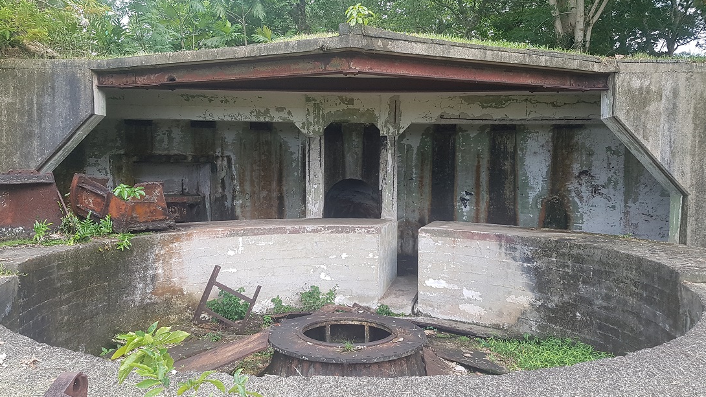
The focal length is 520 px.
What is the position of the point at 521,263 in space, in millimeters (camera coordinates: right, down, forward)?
(2417, 936, 7440)

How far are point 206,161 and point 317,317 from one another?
244 inches

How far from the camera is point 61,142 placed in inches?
302

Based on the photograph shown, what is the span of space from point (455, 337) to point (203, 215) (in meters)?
6.26

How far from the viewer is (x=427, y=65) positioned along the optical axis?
22.2 feet

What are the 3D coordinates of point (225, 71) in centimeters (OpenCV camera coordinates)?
(-174, -174, 718)

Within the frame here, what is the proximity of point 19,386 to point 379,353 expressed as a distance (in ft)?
9.94

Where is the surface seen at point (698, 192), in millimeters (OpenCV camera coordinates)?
(4820, -91, 7182)

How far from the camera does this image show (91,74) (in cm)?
775

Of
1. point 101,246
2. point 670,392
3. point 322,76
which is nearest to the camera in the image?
point 670,392

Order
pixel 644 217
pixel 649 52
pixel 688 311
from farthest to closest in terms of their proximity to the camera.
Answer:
pixel 649 52 > pixel 644 217 > pixel 688 311

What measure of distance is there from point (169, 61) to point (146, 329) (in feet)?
11.9

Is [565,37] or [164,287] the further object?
[565,37]

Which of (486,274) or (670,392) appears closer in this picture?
(670,392)

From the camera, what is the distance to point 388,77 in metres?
7.61

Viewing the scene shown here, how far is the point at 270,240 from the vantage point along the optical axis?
26.9 ft

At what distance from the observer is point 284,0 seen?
1520 cm

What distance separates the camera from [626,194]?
10.1 meters

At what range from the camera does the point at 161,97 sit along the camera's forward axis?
31.5 ft

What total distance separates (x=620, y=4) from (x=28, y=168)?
13.6 meters

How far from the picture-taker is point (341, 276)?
8.38 m

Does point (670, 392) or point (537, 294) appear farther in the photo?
point (537, 294)

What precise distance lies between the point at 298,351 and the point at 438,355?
215 centimetres
